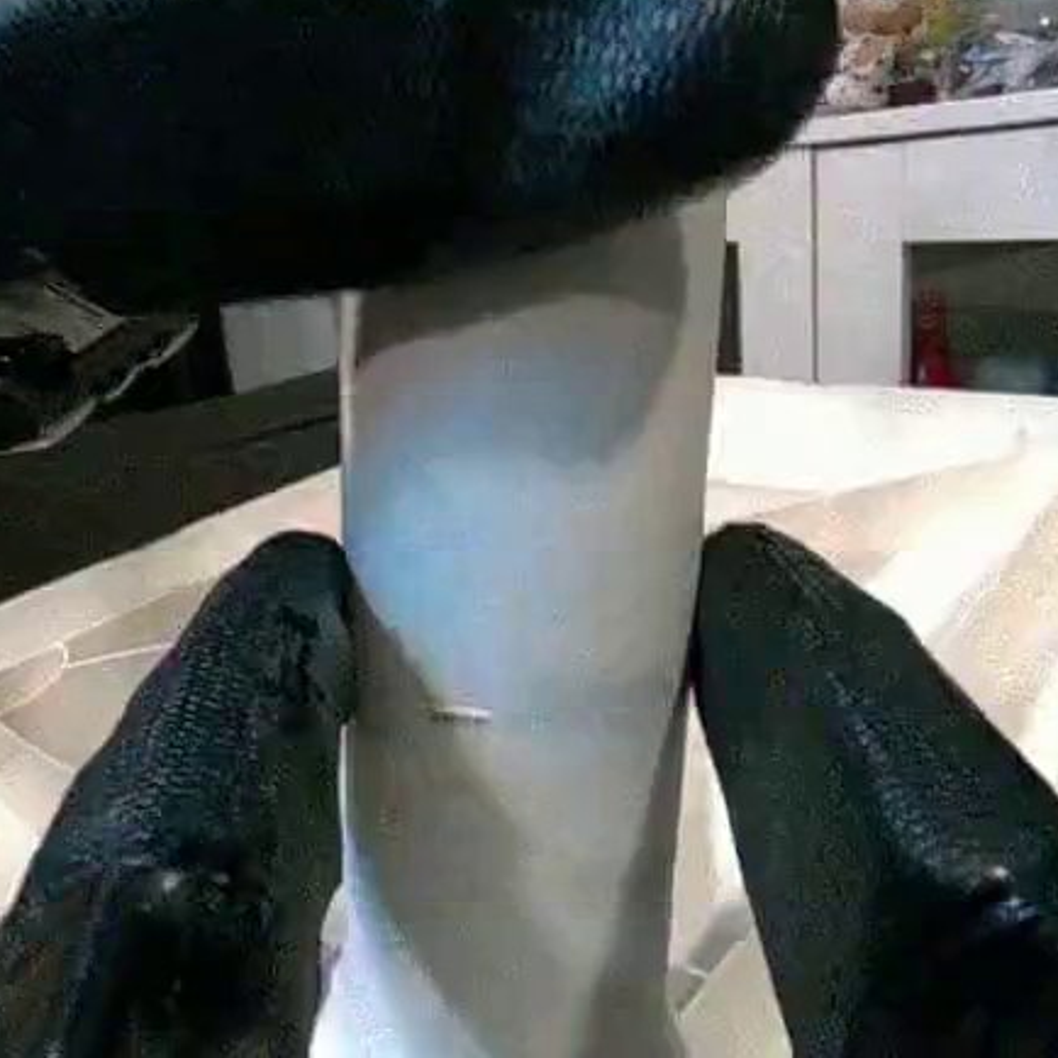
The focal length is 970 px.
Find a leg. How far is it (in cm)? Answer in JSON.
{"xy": [518, 620], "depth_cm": 9.0}
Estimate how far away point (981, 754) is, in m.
0.070
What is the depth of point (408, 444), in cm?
9.3
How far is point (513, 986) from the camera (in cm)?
9.9
